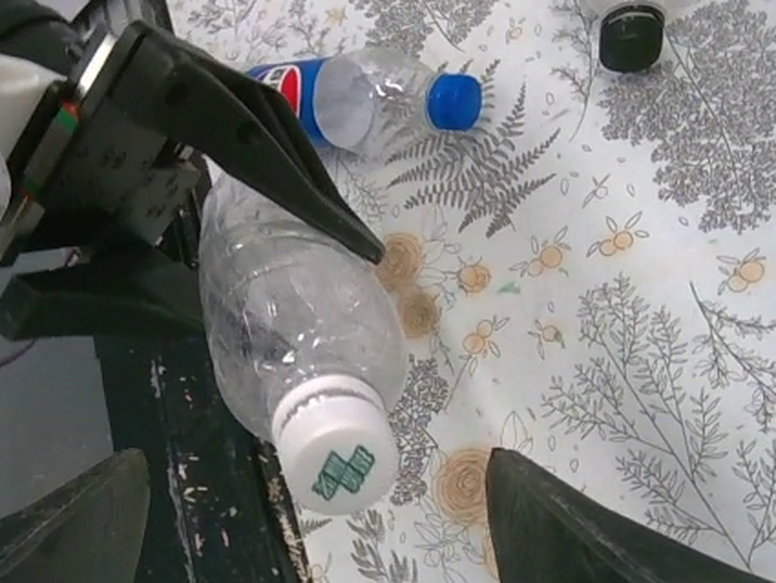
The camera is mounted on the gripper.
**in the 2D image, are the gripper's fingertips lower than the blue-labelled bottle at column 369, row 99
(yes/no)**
Yes.

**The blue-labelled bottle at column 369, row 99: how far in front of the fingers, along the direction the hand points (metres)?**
The blue-labelled bottle at column 369, row 99 is 0.340 metres ahead.

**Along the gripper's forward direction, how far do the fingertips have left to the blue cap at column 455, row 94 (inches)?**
Estimated 11.4 inches.

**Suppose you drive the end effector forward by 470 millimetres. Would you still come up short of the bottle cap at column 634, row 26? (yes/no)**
No

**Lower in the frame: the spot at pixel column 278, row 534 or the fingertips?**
In the frame, the spot at pixel column 278, row 534 appears lower than the fingertips.

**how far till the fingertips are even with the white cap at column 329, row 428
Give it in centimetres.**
1.9 centimetres ahead.

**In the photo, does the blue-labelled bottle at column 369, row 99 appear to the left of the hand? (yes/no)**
No

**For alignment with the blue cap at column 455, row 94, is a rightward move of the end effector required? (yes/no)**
Yes

